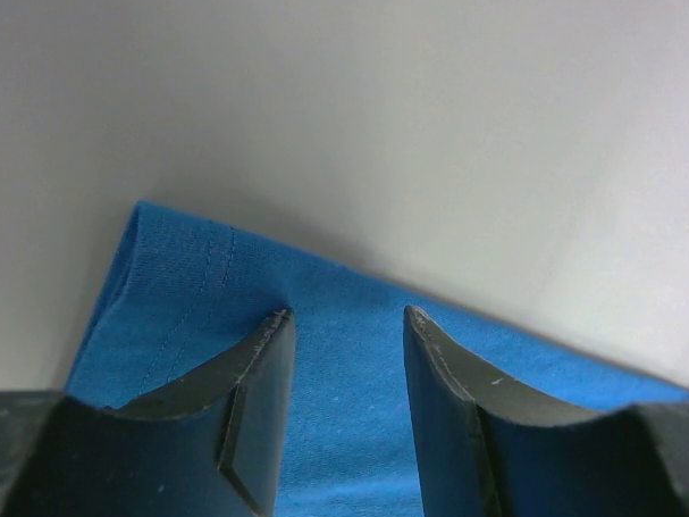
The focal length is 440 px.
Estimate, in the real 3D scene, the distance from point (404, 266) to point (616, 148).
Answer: 0.115 m
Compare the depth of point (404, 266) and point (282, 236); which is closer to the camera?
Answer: point (282, 236)
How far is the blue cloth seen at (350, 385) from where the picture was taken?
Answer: 0.173 m
